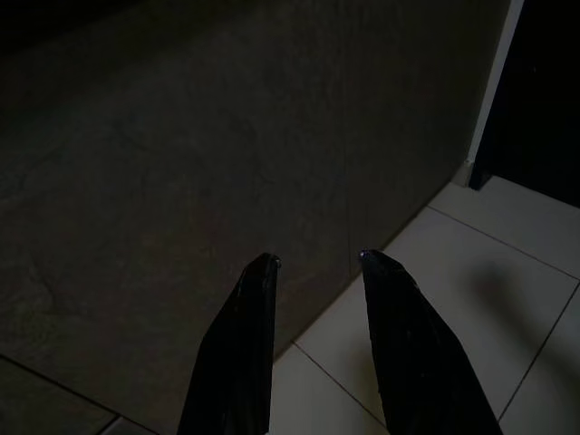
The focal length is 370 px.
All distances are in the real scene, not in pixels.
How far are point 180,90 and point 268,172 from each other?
0.589ft

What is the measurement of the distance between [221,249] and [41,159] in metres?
0.257

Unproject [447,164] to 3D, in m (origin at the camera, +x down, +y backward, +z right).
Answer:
(-0.133, -1.024, 0.441)

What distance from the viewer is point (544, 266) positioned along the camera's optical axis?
936 millimetres

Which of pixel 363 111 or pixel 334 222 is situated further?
pixel 334 222

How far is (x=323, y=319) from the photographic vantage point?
917 millimetres

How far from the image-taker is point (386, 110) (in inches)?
25.38

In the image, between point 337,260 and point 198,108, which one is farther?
point 337,260

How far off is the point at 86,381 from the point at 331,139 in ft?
1.533

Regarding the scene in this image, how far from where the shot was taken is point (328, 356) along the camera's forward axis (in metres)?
0.859

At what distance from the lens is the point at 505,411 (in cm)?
74.0

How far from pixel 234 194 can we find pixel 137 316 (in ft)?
0.643

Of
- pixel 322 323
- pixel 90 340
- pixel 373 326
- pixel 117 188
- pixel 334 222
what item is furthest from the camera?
pixel 322 323

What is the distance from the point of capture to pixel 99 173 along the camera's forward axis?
0.335 m

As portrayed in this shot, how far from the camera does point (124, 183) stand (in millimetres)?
358

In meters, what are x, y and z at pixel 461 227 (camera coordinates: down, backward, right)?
(0.044, -1.063, 0.501)

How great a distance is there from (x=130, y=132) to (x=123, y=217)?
0.091 metres

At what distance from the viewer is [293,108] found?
47.5cm

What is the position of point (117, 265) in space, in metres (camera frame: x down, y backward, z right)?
(0.058, -0.398, -0.188)

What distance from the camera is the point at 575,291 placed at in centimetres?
88.8

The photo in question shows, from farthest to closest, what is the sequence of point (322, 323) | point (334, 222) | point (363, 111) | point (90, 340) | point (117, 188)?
1. point (322, 323)
2. point (334, 222)
3. point (363, 111)
4. point (90, 340)
5. point (117, 188)

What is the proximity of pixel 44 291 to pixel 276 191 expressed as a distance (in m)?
0.304

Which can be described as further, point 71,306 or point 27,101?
point 71,306
